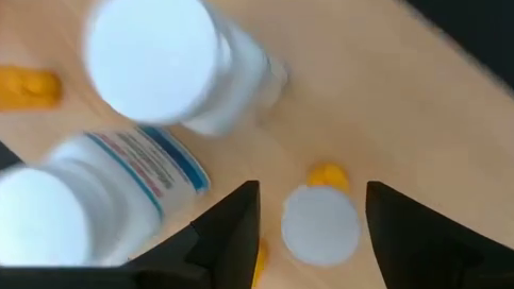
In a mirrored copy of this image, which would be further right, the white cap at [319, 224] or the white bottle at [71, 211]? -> the white bottle
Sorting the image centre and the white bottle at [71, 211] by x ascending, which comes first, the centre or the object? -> the object
